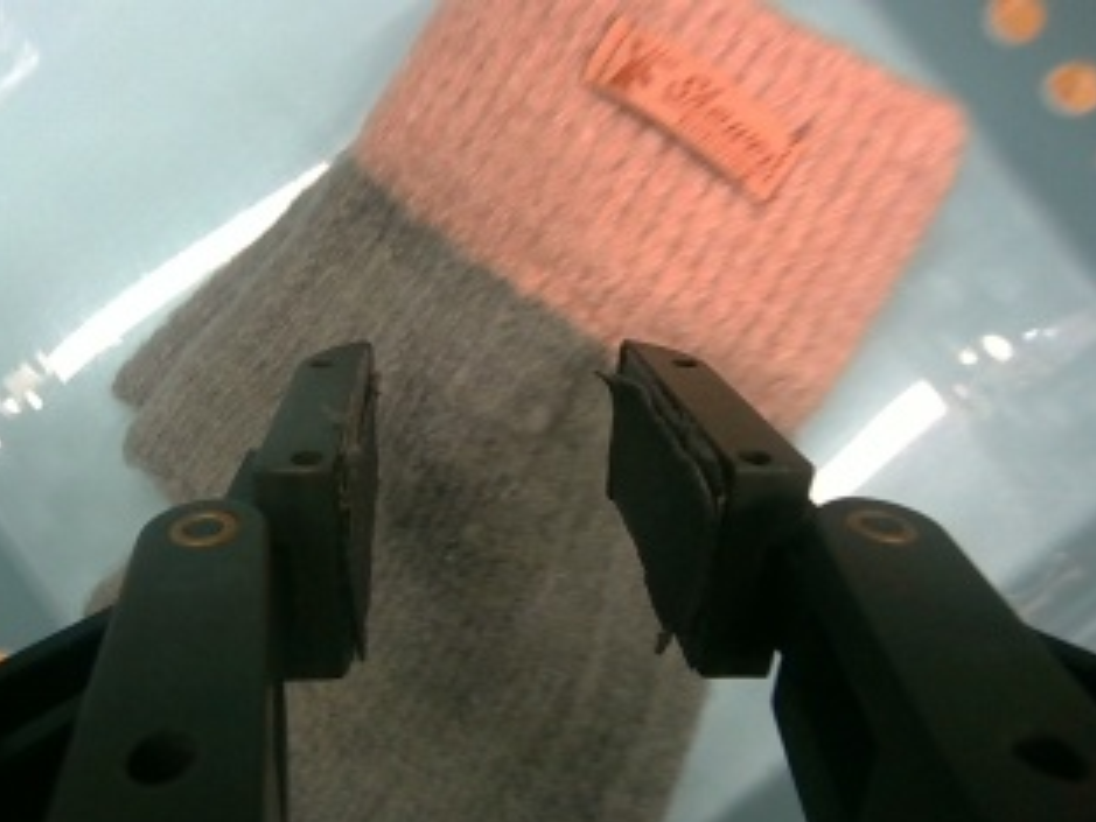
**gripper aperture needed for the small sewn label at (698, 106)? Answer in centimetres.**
The small sewn label at (698, 106) is approximately 1.5 centimetres in width.

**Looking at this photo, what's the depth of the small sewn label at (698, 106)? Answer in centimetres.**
From where the picture was taken, the small sewn label at (698, 106) is about 13.9 centimetres away.

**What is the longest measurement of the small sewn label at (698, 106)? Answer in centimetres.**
The object referred to as the small sewn label at (698, 106) is roughly 4.1 centimetres long.

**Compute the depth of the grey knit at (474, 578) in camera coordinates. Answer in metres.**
The camera sees the grey knit at (474, 578) at a depth of 0.137 metres.

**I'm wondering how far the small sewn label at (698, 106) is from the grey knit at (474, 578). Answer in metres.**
The grey knit at (474, 578) and the small sewn label at (698, 106) are 0.096 metres apart.

